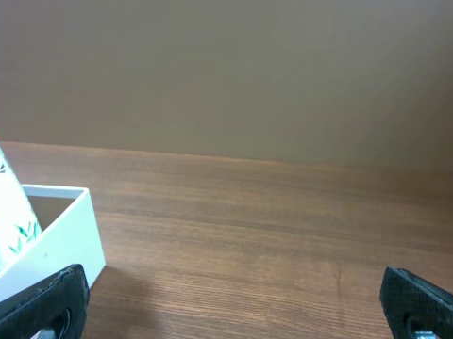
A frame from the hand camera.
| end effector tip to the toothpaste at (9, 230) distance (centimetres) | 25.5 |
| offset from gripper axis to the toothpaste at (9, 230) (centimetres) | left: 19.8, down: 8.3 |
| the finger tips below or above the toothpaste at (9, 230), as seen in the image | below |
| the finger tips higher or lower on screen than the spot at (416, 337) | higher |
